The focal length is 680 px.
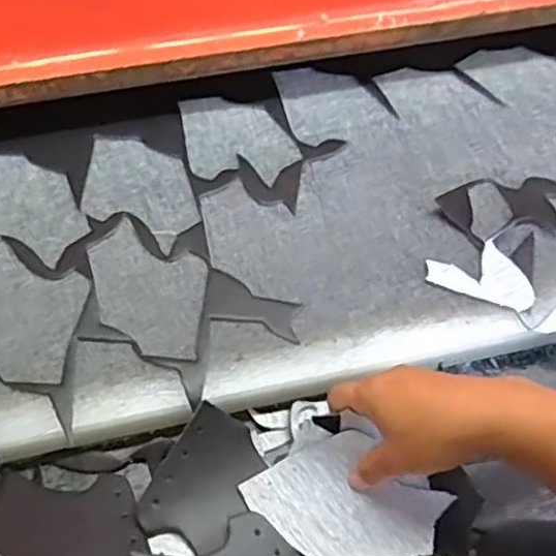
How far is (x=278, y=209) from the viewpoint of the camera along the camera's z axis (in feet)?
2.016

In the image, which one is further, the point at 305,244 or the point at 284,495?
the point at 305,244

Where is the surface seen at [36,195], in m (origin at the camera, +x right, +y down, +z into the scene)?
(-0.214, -0.072, 0.600)

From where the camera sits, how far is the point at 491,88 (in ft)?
2.381

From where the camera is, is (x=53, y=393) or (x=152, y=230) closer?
(x=53, y=393)

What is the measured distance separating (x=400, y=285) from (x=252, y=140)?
0.204 metres

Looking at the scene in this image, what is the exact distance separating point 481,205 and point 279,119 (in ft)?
0.681

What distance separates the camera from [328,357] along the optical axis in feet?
1.742

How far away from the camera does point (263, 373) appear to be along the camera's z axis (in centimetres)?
51.8

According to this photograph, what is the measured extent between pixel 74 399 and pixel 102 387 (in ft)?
0.073

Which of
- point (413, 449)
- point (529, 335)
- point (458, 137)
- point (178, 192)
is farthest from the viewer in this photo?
point (458, 137)

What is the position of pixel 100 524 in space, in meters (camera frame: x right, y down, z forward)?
(-0.125, 0.174, 0.463)

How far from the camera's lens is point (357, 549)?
45.4cm

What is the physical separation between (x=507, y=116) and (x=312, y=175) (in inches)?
8.43

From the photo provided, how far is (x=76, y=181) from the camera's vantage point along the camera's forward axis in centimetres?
61.2

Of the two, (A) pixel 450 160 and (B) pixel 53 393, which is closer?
(B) pixel 53 393

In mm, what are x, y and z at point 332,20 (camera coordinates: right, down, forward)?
(48, -234, 644)

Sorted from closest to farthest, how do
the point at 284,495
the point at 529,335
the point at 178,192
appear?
the point at 284,495 < the point at 529,335 < the point at 178,192

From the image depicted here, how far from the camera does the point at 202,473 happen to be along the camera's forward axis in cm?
48.2

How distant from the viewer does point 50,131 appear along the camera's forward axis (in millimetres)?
645

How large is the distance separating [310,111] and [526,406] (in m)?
0.393

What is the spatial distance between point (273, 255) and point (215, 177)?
0.329 ft

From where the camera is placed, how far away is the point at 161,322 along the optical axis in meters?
0.539
